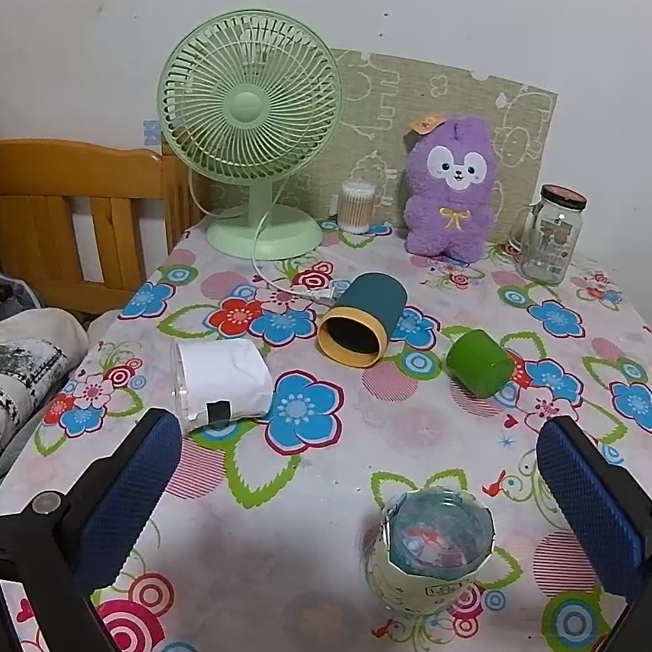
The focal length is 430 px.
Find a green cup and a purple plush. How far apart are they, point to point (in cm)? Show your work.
Green cup: at (478, 362), depth ≈ 37.6 cm
Purple plush: at (450, 194), depth ≈ 60.4 cm
Offset in the image plane ≈ 20.7 cm
Depth offset = 60.4 - 37.6 = 22.8 cm
Straight-line distance = √(offset in the image plane² + depth offset²) = √(20.7² + 22.8²) = 30.8 cm
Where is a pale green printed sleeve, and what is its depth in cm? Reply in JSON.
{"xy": [418, 590], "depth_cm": 18.7}
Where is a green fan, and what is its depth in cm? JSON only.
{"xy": [252, 131], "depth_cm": 45.1}
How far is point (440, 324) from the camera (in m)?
0.496
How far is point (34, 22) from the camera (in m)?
0.519
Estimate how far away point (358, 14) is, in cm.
56.0
